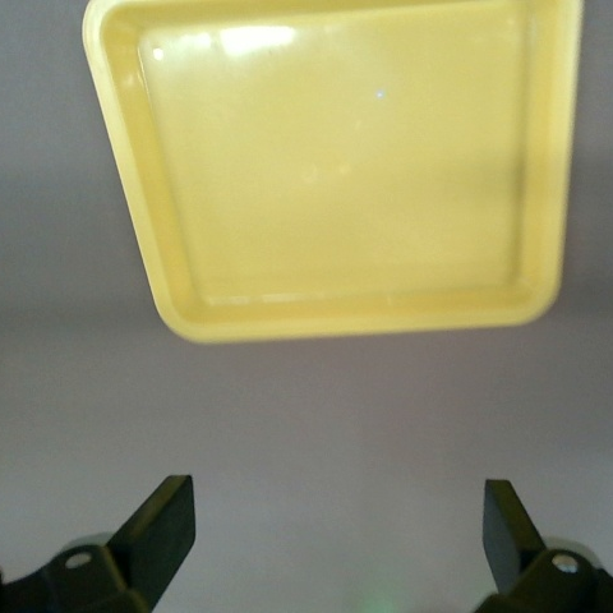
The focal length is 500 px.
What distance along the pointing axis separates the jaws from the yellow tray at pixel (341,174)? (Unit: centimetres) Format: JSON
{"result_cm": 25.0}
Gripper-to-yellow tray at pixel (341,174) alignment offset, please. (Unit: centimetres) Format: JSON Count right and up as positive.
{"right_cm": -1.4, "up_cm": 13.9}
